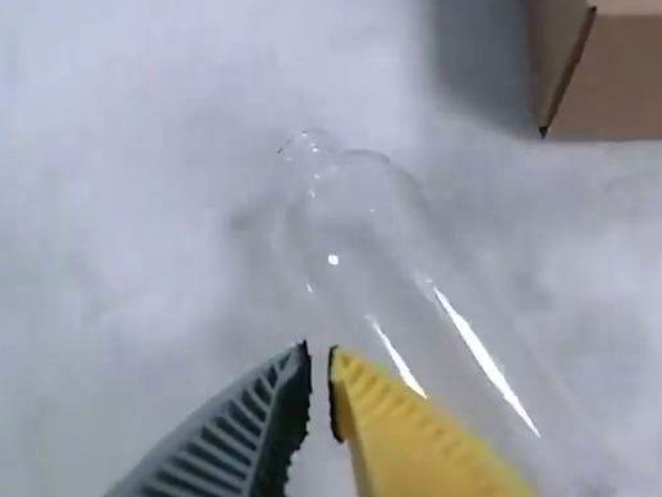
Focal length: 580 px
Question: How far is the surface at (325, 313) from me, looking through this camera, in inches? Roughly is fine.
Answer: Close to 7 in.

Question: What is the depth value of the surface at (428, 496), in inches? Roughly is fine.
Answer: Estimated at 3 in.

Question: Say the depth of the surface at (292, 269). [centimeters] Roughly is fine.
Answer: Around 17 cm.

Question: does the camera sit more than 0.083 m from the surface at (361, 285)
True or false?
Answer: true

